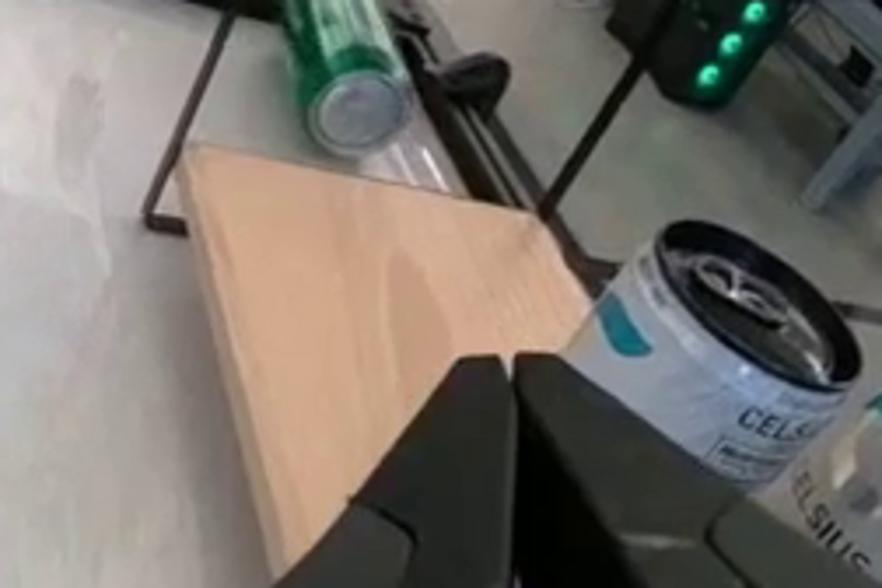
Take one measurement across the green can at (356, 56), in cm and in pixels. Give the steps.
Actual span ≈ 5.8 cm
Opposite edges: (297, 74), (394, 45)
Span in pixels = √((394 − 297)² + (74 − 45)²) = 101 px
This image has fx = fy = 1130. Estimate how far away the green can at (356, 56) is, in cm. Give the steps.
Distance from the camera = focal length × actual span ÷ span in pixels = 1130 × 5.8 ÷ 101 = 64.9 cm
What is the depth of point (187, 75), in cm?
64.2
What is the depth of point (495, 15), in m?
3.472
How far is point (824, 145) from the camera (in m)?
3.903
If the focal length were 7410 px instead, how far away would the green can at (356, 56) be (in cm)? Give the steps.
Distance from the camera = focal length × actual span ÷ span in pixels = 7410 × 5.8 ÷ 101 = 425.5 cm
